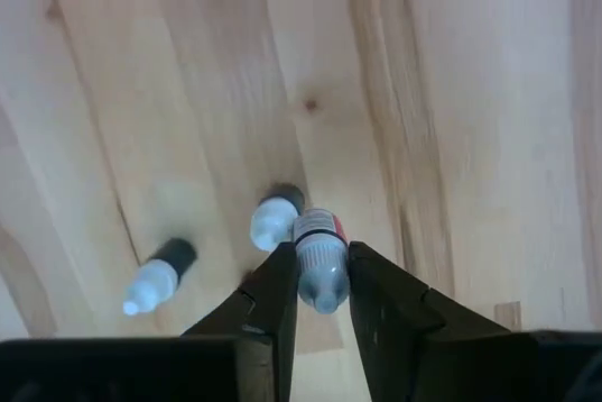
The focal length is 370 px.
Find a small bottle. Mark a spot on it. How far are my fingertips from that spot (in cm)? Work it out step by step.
Where the fingertips would meet: pixel (329, 263), depth ≈ 10.9 cm
Small bottle: pixel (159, 274), depth ≈ 15.2 cm
Forward = object depth - fingertip depth = 15.2 - 10.9 = 4.3 cm
Right of the fingertips ≈ -6.7 cm
Down from the fingertips ≈ 1.2 cm
Total distance = √(forward² + right² + down²) = √(4.3² + (-6.7)² + 1.2²) = 8.1 cm
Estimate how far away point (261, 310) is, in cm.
6.6
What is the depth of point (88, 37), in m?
0.16
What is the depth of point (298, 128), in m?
0.16
